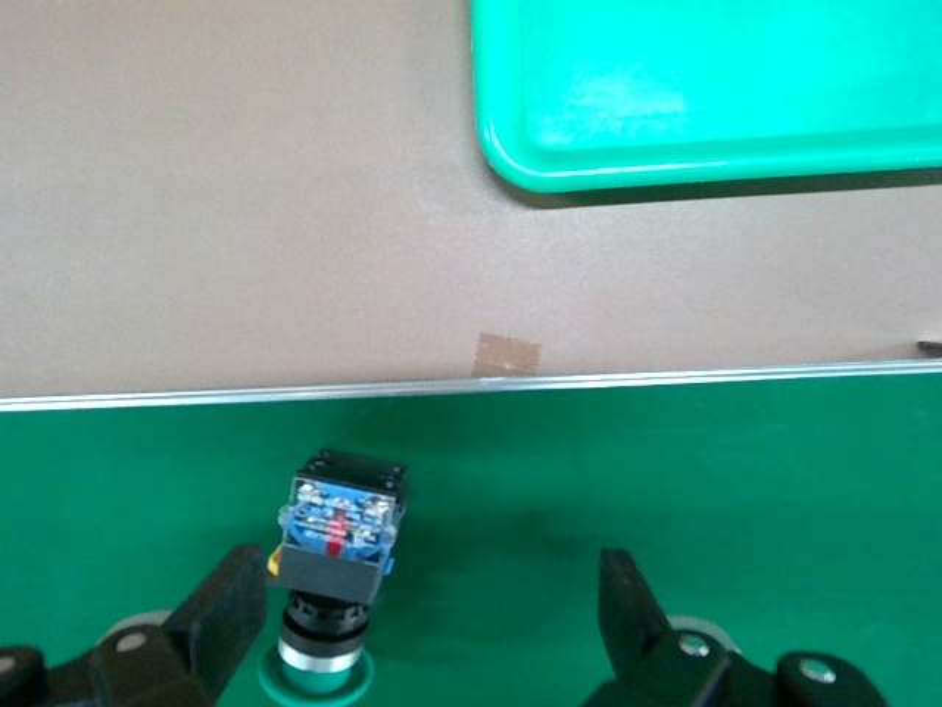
Question: lateral/vertical alignment correction for the green-capped push-button at column 336, row 569
Answer: Left: 0.029 m and down: 0.002 m.

